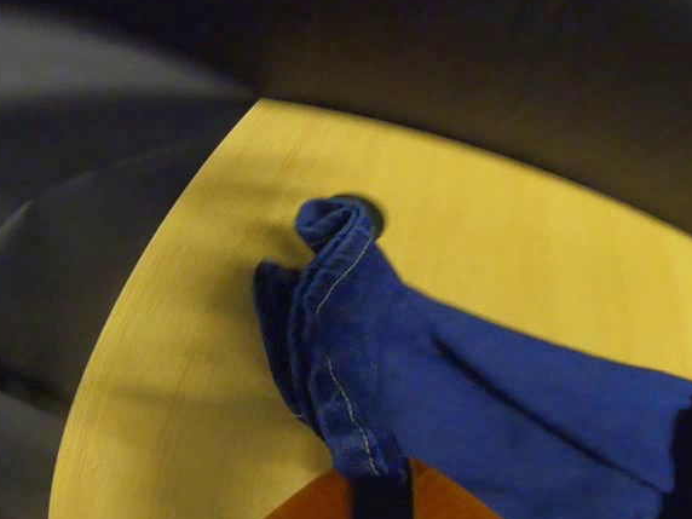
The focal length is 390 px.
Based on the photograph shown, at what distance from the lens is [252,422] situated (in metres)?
0.223

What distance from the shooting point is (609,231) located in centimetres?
34.1

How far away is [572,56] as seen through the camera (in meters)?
0.200

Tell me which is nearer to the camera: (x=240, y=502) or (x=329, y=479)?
(x=329, y=479)

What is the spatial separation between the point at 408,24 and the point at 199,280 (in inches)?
10.17

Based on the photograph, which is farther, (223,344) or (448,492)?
(223,344)

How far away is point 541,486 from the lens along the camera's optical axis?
202 millimetres

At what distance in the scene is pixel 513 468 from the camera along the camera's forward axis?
0.692 feet

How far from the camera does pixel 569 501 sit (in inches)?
7.57

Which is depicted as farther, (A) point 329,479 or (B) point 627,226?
(B) point 627,226

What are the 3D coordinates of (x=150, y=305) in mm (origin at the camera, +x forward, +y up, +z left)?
(265, -35, 147)

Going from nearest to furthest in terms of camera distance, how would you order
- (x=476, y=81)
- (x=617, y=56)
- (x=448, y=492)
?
(x=448, y=492) → (x=617, y=56) → (x=476, y=81)

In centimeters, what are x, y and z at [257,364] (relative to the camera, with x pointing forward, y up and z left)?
(24.6, -7.7, 6.0)

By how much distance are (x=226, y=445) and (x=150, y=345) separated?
0.095 m

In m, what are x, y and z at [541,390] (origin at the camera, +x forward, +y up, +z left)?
(0.237, -0.103, -0.136)

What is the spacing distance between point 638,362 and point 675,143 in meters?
0.225

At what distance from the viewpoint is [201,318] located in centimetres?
26.3

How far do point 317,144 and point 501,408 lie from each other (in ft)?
1.020

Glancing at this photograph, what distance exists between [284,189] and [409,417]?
23.4cm

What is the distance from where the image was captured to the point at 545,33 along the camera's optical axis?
0.190 m

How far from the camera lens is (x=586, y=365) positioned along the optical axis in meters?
0.248

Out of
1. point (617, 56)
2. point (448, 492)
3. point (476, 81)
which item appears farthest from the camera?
point (476, 81)

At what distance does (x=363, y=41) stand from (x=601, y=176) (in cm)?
26.8
